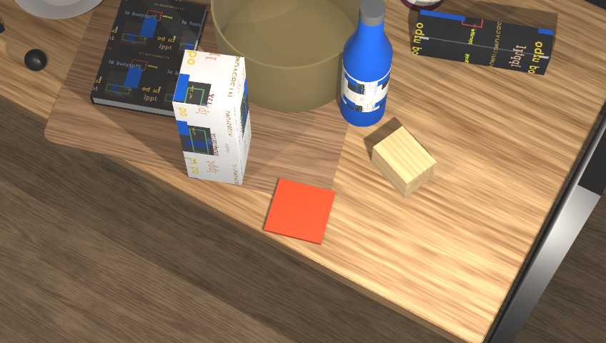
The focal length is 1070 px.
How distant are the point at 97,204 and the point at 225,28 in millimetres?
694

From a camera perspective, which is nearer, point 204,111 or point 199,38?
point 204,111

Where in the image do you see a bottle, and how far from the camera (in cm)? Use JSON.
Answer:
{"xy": [366, 67], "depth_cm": 127.6}

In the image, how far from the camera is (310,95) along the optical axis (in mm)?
1379

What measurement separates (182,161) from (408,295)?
33.8cm

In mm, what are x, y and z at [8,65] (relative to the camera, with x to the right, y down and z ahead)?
(-398, -144, 1448)

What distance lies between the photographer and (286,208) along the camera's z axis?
1.349m

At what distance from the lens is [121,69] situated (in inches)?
55.94

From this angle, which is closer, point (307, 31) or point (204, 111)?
point (204, 111)

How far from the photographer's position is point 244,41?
1.458 meters

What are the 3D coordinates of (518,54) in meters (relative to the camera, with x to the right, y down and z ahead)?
(0.284, -0.154, 1.408)

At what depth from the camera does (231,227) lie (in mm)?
2017

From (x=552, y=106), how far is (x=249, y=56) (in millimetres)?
412

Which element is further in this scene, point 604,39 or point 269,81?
point 604,39

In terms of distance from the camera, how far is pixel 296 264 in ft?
6.510

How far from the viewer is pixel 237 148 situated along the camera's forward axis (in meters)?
1.276

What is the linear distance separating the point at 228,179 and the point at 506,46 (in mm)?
405

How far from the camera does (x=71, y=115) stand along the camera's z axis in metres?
1.412

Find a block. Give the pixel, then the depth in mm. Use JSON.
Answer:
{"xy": [403, 161], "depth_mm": 1335}
